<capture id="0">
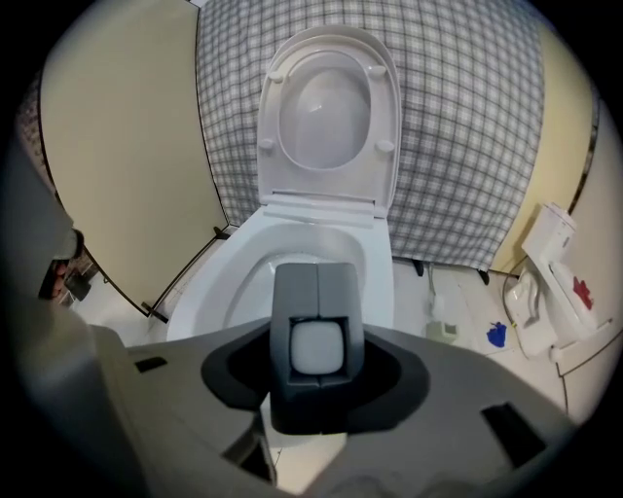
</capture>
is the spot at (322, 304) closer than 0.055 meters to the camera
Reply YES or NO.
NO
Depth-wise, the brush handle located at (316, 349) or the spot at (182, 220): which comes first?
brush handle located at (316, 349)
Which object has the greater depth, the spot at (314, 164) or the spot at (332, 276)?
spot at (314, 164)
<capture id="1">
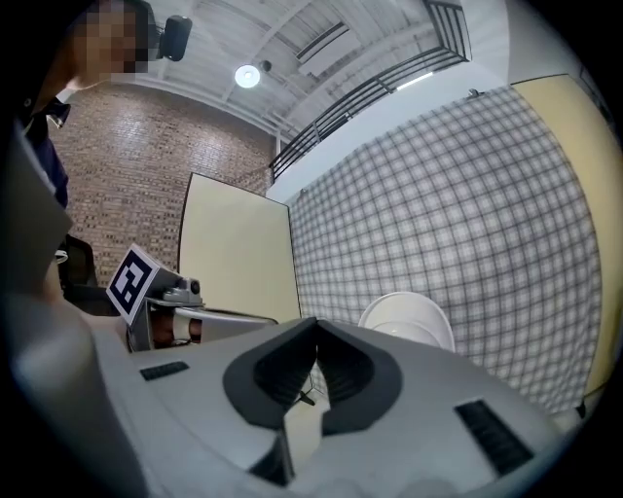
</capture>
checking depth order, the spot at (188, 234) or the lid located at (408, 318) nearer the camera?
lid located at (408, 318)
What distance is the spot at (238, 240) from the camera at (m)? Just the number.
0.971
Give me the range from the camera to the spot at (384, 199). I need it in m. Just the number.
0.681
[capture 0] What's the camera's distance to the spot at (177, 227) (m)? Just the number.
0.703
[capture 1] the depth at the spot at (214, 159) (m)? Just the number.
2.308
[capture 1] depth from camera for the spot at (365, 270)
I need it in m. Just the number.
0.759
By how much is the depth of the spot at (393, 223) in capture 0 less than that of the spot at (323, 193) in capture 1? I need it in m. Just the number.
0.355
